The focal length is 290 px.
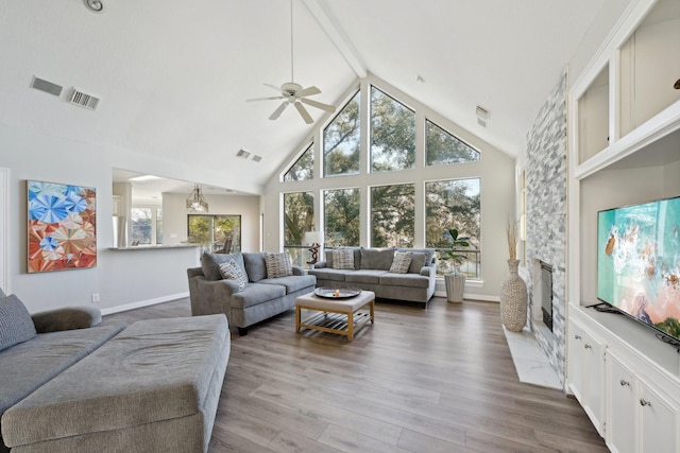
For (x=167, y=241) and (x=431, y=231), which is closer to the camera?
(x=431, y=231)

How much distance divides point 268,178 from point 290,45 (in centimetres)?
377

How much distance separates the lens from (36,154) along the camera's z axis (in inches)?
149

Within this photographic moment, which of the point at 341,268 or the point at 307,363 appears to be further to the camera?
the point at 341,268

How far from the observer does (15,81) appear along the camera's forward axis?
10.7 feet

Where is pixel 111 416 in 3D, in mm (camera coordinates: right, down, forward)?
(-1106, 919, 1407)

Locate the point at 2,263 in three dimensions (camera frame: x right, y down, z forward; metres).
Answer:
(-4.06, 0.45, 3.51)

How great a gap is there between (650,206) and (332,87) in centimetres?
591

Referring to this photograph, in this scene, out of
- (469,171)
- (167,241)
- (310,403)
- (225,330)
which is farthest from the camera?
(167,241)

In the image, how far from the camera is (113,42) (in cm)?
335

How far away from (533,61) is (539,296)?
2581 mm

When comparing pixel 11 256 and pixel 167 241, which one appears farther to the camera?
pixel 167 241

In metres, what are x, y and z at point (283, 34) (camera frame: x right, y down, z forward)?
(-0.86, -2.91, 4.41)

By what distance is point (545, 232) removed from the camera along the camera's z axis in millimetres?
2852

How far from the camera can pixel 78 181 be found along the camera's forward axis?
4160mm

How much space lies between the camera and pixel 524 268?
4.18m

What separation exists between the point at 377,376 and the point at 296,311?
140cm

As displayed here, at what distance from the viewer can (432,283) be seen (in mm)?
5188

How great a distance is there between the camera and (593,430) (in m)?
1.83

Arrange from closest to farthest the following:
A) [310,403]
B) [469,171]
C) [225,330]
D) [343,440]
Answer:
[343,440], [310,403], [225,330], [469,171]

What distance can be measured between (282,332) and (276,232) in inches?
174

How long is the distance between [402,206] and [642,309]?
15.8 ft

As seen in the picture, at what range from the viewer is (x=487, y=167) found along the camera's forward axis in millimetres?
5473
